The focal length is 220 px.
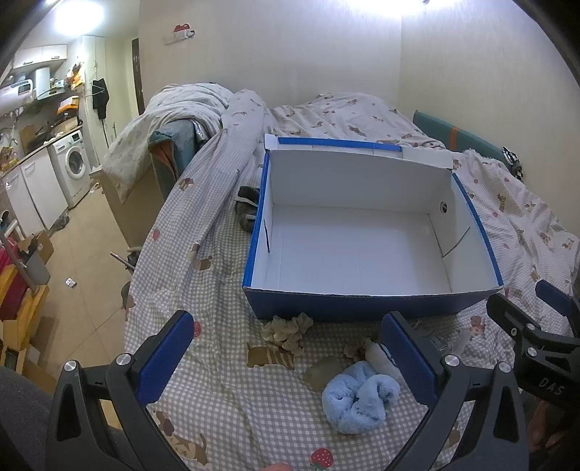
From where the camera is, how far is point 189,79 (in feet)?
3.93

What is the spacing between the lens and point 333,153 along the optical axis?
323 millimetres

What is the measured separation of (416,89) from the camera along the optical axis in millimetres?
1251

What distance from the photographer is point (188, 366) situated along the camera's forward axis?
9.39 inches

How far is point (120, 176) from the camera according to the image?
59.1 cm

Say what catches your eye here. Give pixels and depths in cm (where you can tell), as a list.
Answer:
- tiled floor [83,246]
- light blue fluffy cloth [357,397]: 18.0 cm
- washing machine [74,165]
- rumpled duvet [326,112]: 113.6 cm

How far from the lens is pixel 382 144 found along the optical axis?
528 mm

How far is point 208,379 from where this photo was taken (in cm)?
22.7

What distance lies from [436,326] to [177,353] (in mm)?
356

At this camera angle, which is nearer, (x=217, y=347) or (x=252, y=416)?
(x=252, y=416)

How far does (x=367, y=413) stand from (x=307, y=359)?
0.11m

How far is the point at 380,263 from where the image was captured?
1.159 ft

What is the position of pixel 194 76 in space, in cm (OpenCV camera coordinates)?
(-69.4, -126.8, 119.7)

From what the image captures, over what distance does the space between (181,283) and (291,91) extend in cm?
168.1

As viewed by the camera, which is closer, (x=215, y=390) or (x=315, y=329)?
(x=215, y=390)

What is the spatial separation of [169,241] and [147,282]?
9.0 cm

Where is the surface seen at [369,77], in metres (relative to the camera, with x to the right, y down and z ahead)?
(0.683, -1.414, 1.374)

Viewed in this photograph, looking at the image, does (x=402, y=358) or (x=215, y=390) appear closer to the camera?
(x=402, y=358)
